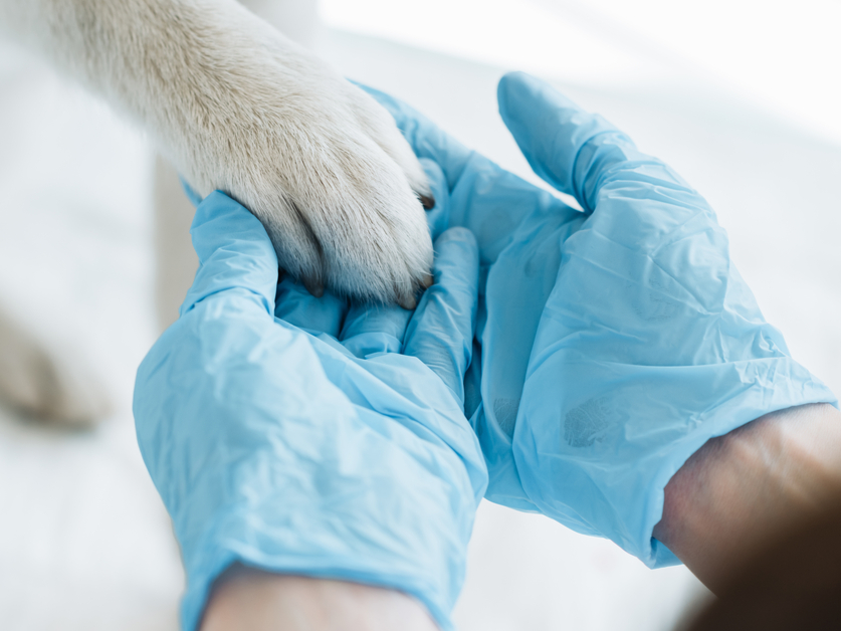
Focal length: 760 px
A gripper closing on the blue latex glove at column 599, row 320 needs an opening of about 9.5 cm.
From where the picture was taken, the blue latex glove at column 599, row 320 is about 25.2 cm away.
